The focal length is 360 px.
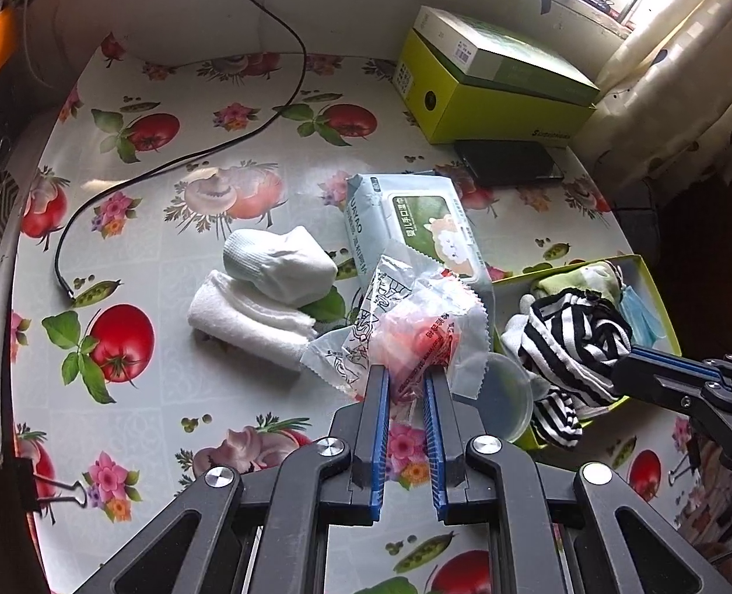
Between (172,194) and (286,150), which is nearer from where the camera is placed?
(172,194)

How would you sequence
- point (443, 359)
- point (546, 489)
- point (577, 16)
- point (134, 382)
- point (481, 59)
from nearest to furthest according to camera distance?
point (546, 489) < point (443, 359) < point (134, 382) < point (481, 59) < point (577, 16)

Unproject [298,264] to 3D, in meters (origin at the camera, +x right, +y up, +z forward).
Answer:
(-0.050, 0.023, 0.262)

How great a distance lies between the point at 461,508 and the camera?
0.216ft

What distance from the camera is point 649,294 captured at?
1.214ft

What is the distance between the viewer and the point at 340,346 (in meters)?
0.152

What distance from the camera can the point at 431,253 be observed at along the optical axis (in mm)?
264

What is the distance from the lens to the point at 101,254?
0.901 ft

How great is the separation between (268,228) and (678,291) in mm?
1142

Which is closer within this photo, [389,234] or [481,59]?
[389,234]

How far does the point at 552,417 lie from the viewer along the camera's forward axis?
26.0 cm

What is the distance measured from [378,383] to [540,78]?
42.7 centimetres

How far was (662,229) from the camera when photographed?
79.0cm

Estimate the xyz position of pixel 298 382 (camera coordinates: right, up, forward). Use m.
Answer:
(-0.054, -0.067, 0.273)

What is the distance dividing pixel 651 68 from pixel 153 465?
0.792 meters

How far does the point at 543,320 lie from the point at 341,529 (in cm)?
21.1

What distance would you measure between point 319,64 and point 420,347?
1.625 feet

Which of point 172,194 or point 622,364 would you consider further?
point 172,194

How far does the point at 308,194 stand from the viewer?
1.138 ft

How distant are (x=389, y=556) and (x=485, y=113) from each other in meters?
0.480

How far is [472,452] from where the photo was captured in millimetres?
76

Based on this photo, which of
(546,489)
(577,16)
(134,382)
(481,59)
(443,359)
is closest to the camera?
(546,489)

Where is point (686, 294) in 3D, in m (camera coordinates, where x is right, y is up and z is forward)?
(0.962, -0.003, 0.763)
